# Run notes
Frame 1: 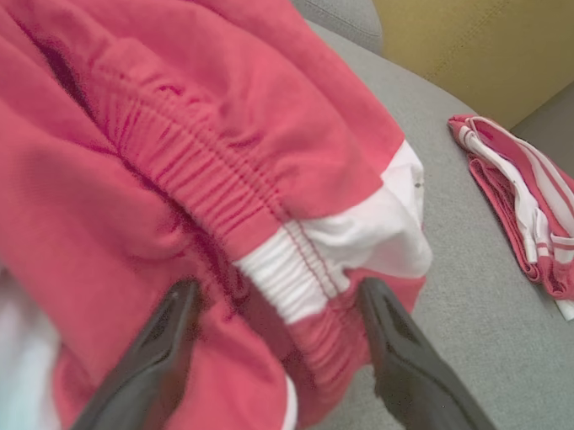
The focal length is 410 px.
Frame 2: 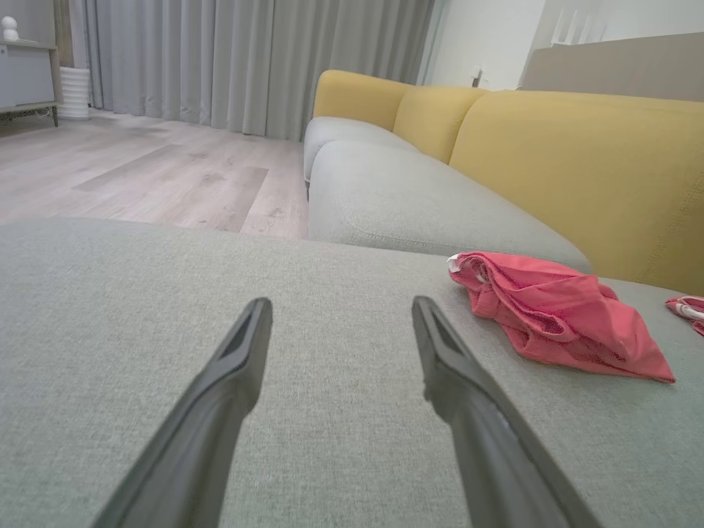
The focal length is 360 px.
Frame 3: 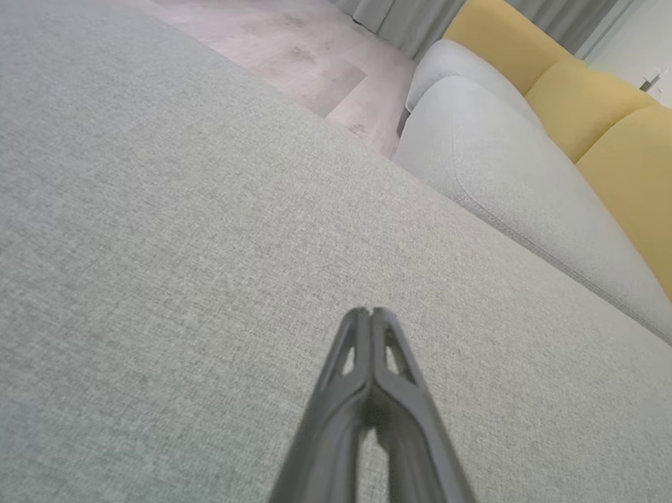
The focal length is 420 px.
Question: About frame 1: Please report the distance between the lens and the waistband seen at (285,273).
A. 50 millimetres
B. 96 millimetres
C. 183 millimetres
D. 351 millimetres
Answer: B

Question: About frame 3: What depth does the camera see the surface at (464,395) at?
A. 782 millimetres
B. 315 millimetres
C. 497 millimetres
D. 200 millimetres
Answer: D

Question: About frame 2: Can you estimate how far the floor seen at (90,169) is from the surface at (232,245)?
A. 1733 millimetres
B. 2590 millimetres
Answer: A

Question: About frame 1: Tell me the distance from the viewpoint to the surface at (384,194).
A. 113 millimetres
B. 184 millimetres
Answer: A

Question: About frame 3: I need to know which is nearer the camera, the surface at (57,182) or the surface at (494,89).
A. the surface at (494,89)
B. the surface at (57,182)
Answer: B

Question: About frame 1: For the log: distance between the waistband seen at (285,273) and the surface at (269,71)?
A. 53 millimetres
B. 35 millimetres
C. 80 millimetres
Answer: A

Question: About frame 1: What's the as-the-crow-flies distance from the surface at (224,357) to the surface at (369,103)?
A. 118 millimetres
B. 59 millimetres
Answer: A

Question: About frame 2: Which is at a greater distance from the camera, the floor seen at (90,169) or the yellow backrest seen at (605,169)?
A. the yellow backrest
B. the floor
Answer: B

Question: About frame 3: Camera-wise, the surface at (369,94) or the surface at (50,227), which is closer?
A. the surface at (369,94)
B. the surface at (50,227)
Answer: B

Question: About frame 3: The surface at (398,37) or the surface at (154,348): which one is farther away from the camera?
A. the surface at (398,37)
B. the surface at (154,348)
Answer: A

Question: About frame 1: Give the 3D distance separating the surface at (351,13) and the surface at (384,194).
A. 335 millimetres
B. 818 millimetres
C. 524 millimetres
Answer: C

